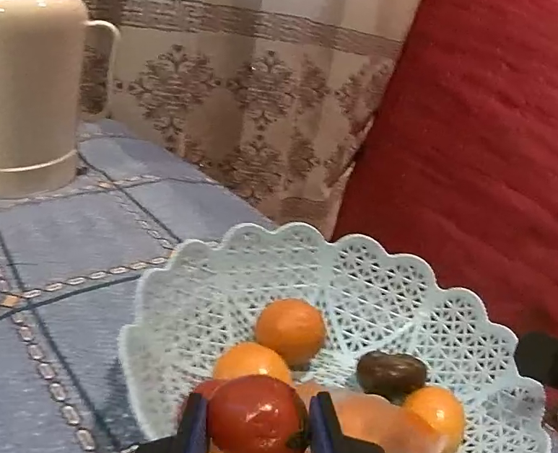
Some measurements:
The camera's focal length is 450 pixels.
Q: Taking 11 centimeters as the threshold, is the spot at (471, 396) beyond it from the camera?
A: yep
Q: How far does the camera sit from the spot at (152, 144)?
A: 52.5 centimeters
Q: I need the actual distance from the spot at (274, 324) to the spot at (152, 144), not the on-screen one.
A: 36.3 centimeters
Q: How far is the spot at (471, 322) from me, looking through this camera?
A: 25.7 centimeters
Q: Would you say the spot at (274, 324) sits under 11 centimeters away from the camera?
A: nope
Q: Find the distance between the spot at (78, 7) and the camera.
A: 33.5 centimeters
